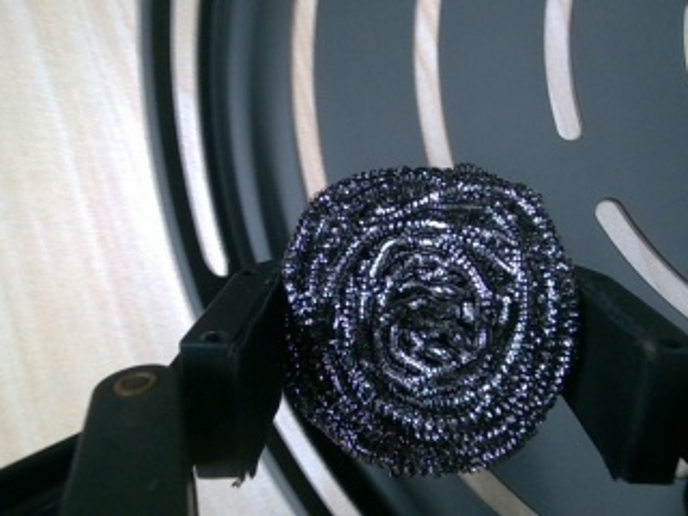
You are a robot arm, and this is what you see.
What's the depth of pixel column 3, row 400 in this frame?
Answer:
around 16.9 centimeters
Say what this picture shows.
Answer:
The picture shows a metallic scourer between the black jaws of a gripper, above a dark slotted surface on pale wood.
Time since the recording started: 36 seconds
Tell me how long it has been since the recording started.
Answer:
36 seconds
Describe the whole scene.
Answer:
A shiny metal scourer sits between two black gripper jaws. Behind it is a dark grey surface with curved slots and a rounded rim, and pale wood grain shows at the left and through the slots.
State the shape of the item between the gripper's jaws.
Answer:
It is roughly round, like a slightly flattened ball.
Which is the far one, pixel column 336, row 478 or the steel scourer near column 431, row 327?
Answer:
pixel column 336, row 478
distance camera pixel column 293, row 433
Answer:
around 15.0 centimeters
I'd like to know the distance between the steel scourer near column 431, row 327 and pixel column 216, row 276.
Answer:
around 10.6 centimeters
